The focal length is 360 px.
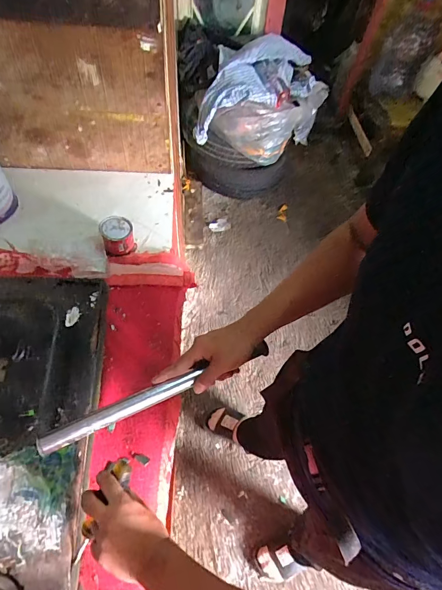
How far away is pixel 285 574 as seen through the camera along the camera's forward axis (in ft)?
3.540

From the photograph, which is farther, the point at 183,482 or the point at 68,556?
the point at 183,482

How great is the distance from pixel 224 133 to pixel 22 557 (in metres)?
1.582

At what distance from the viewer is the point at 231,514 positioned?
46.16 inches

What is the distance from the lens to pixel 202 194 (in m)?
1.878

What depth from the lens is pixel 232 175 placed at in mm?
1814

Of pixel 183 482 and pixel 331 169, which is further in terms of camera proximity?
pixel 331 169

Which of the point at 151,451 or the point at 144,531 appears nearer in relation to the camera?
the point at 144,531

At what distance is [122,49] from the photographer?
736mm

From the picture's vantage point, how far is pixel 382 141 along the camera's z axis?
1.949 meters

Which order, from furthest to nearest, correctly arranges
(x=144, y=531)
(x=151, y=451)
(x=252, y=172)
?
1. (x=252, y=172)
2. (x=151, y=451)
3. (x=144, y=531)

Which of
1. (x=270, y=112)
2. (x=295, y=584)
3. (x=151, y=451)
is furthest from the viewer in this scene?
(x=270, y=112)

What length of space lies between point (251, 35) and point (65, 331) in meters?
1.971

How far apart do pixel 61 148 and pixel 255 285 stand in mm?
971

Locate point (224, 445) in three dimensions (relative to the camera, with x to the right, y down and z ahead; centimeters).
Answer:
(1.2, 53.6, 128.0)

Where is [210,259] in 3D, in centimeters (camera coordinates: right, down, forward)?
(-4.9, -16.9, 169.1)

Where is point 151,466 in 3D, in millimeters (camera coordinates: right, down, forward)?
(-122, 300, 629)

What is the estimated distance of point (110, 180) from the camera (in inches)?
38.58

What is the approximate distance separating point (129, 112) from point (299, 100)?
39.52 inches

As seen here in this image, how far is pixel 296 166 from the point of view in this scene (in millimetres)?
1973

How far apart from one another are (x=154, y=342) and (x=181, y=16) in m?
1.707

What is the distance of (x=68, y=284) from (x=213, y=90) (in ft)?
3.934

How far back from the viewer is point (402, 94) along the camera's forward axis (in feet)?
6.097
